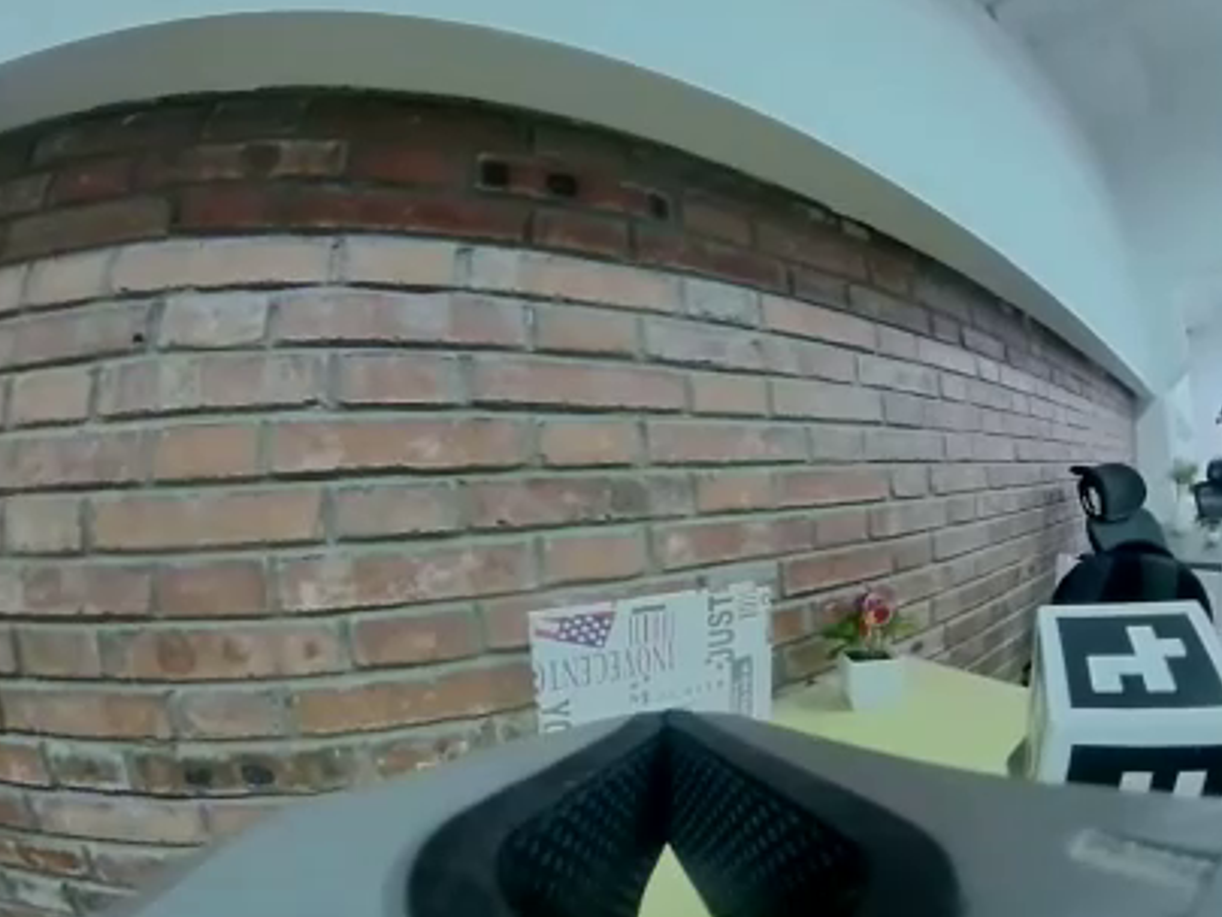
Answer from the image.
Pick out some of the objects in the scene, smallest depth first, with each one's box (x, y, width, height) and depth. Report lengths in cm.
1. white printed sign: [529, 584, 242, 148]; 45.2 cm
2. potted flower: [823, 587, 93, 124]; 49.2 cm

